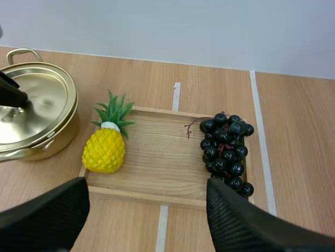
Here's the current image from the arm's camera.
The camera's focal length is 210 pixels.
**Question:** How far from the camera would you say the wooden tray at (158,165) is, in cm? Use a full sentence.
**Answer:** The z-distance from the camera to the wooden tray at (158,165) is 34.5 cm.

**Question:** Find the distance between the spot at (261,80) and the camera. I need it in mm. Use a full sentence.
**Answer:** Looking through the camera, the spot at (261,80) is about 463 mm away.

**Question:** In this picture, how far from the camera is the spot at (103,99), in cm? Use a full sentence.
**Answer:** Seen from the camera, the spot at (103,99) lies at a depth of 42.5 cm.

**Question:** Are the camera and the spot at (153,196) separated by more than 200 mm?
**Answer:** yep

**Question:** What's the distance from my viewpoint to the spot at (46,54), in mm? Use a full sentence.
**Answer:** From where the picture was taken, the spot at (46,54) is about 488 mm away.

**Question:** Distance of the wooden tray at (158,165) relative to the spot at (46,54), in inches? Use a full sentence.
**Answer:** The real-world distance between the spot at (46,54) and the wooden tray at (158,165) is approximately 14.7 in.

